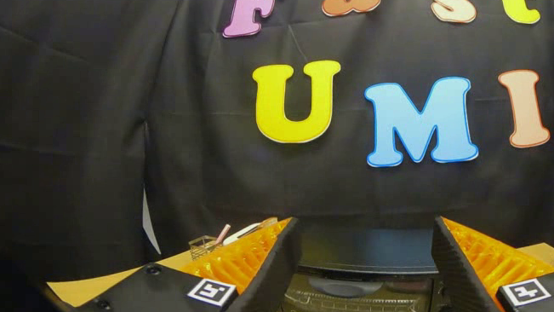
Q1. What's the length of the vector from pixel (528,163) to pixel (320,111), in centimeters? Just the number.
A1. 72.9

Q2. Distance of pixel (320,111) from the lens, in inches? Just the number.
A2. 34.2

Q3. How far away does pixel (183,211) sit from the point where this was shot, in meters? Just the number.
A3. 1.013

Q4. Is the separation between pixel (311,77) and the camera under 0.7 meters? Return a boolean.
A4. false

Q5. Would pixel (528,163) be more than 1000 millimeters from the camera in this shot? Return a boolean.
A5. false

